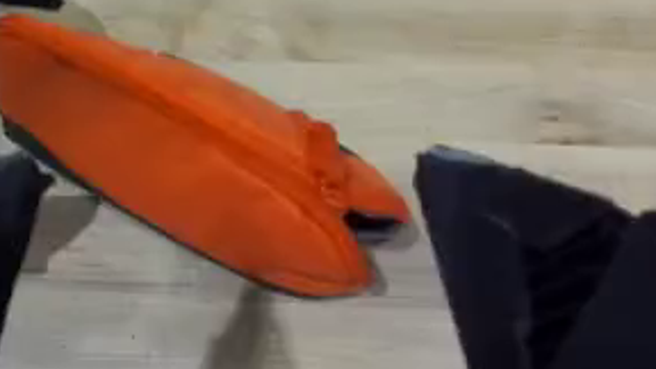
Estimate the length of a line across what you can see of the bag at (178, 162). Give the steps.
True size ≈ 8.4 cm
Endpoints: (148, 224), (222, 75)
Size in pixels = √((222 - 148)² + (224 - 75)²) = 166 px
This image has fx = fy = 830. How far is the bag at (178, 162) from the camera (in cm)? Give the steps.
Depth = focal length × true size / size in pixels = 830 × 8.4 / 166 = 42.0 cm
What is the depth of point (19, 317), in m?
0.445
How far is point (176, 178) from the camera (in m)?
0.394
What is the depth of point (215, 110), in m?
0.375
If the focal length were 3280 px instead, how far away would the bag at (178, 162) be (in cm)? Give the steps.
Depth = focal length × true size / size in pixels = 3280 × 8.4 / 166 = 166.0 cm
